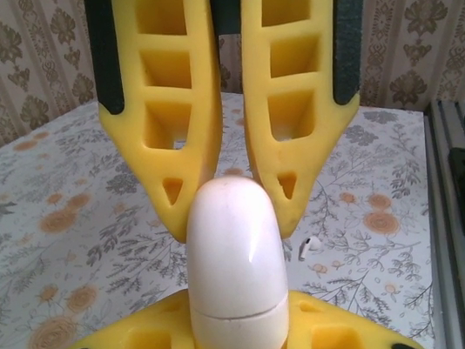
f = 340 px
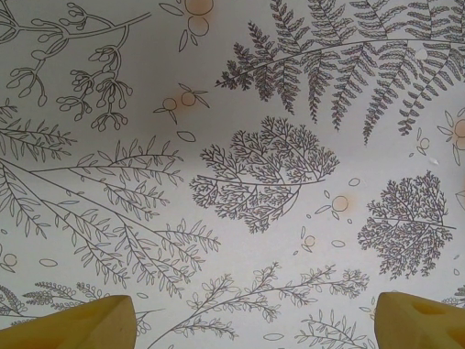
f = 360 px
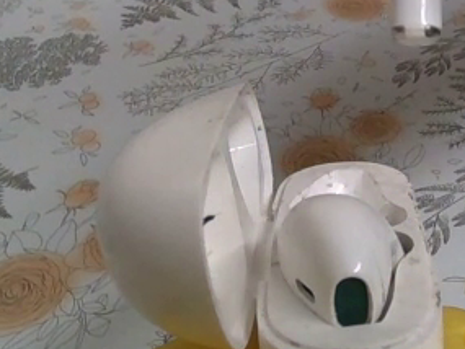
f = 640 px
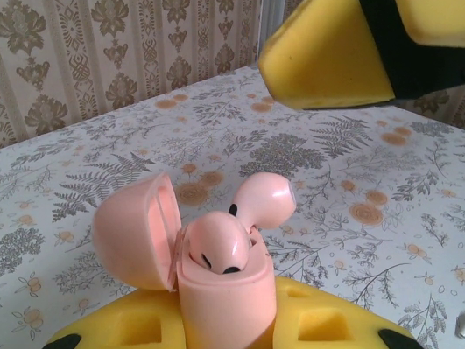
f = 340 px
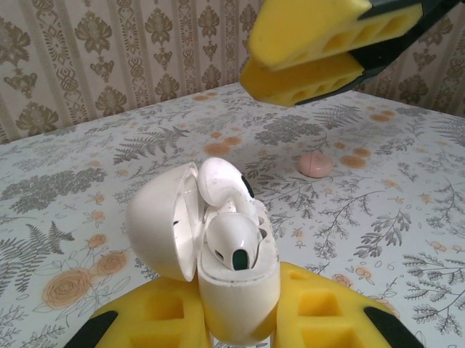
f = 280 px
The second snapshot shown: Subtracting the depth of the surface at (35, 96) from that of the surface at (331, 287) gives 3.5 cm.
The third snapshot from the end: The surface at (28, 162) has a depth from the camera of 34.8 cm.
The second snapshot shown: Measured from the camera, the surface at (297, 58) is 17.4 cm away.
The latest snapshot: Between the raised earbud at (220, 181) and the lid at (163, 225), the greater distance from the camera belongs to the raised earbud.
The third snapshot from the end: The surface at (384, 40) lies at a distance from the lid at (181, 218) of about 37.4 cm.
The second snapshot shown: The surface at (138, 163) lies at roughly 17.2 cm from the camera.
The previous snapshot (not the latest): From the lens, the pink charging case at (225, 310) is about 6.2 cm away.
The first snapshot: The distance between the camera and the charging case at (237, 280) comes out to 6.0 cm.
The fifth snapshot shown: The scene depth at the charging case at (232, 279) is 6.0 cm.
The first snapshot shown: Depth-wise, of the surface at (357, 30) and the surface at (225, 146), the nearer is the surface at (357, 30).
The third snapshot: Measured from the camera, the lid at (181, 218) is 6.2 cm away.
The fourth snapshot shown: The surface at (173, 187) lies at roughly 44.7 cm from the camera.
